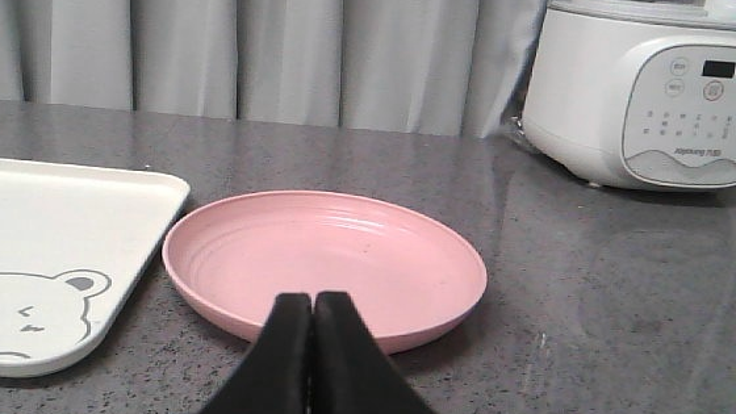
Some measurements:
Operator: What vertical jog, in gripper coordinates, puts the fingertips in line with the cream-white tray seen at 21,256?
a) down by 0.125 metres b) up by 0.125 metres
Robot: a)
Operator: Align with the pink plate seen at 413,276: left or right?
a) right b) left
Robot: a)
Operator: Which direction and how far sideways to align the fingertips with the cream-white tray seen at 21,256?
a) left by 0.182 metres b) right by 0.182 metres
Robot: a)
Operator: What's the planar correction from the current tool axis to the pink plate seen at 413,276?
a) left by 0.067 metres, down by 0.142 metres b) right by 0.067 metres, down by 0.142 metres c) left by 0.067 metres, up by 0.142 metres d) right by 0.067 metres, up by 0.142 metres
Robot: b)
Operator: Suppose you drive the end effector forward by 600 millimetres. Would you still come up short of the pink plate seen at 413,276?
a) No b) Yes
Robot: a)
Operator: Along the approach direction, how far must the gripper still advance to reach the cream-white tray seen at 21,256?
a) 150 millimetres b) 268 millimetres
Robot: b)
